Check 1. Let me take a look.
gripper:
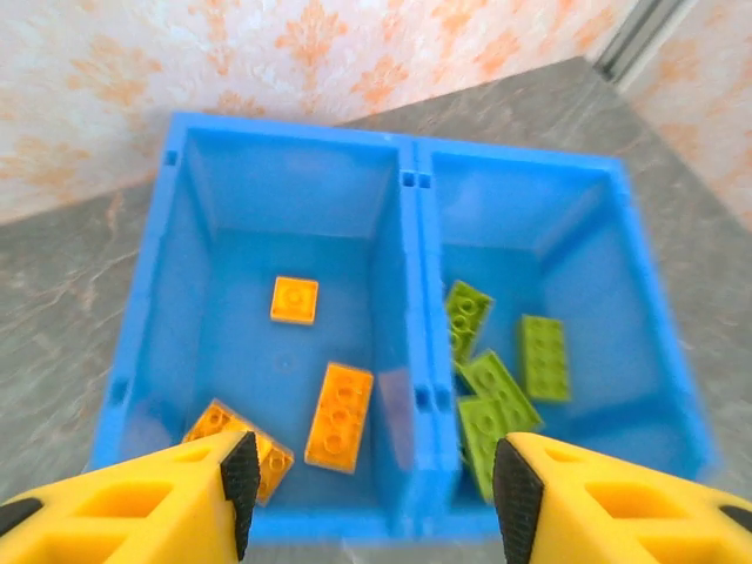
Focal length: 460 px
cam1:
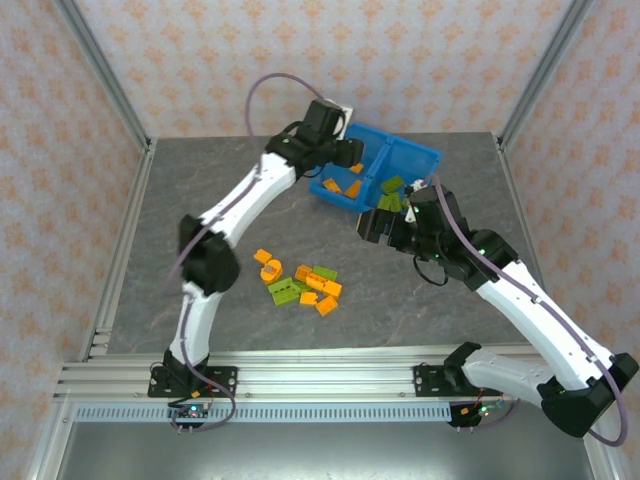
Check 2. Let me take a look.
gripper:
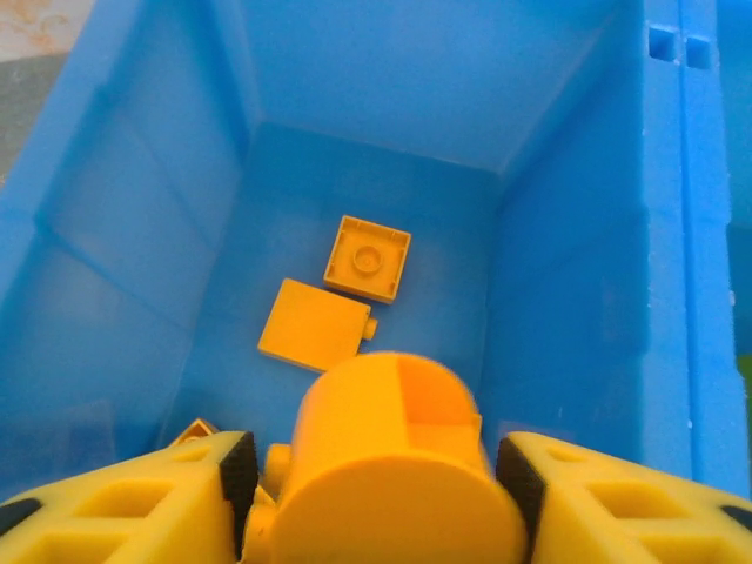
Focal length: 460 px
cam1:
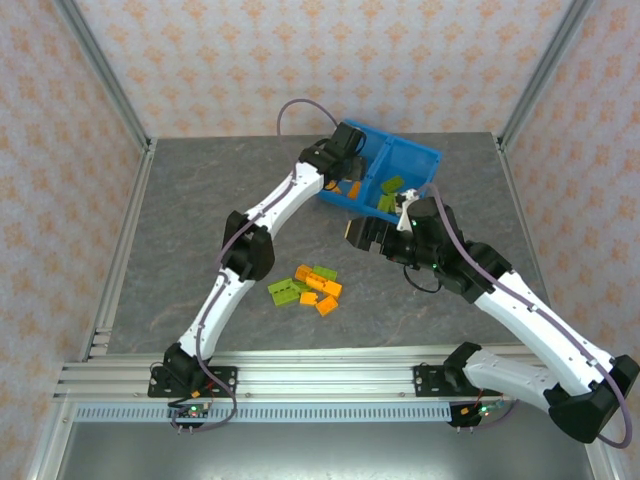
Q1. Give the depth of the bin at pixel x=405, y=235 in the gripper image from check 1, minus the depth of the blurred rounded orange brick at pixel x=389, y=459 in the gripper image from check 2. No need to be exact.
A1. 8 in

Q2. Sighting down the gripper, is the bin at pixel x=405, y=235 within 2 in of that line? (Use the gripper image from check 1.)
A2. yep

